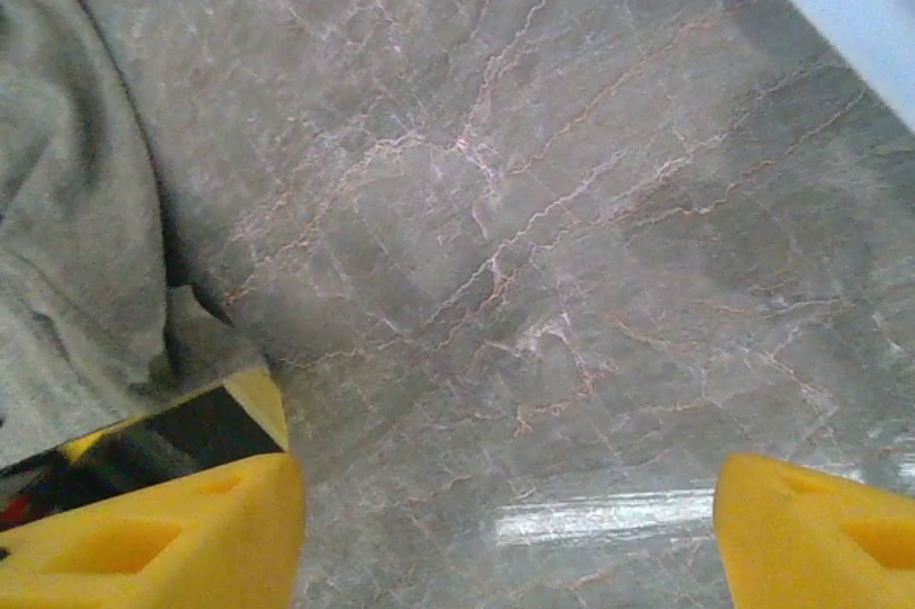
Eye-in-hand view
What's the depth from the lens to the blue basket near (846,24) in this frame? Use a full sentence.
In camera coordinates, the blue basket near (846,24) has a depth of 95 mm.
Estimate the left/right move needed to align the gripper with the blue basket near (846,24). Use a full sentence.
The sideways correction needed to align the end effector with the blue basket near (846,24) is 53 mm right.
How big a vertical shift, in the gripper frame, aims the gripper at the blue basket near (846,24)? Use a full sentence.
The gripper-frame vertical offset from the gripper line to the blue basket near (846,24) comes out to 63 mm up.
